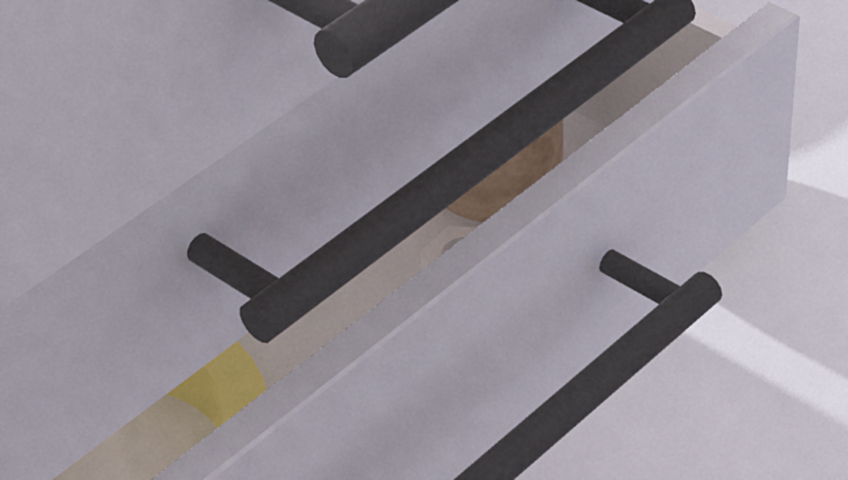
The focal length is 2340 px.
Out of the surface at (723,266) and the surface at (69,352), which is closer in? the surface at (69,352)
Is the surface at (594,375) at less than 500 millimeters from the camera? no
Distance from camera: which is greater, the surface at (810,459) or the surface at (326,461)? the surface at (810,459)
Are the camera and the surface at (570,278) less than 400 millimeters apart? no
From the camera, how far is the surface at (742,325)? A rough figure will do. 898 millimeters
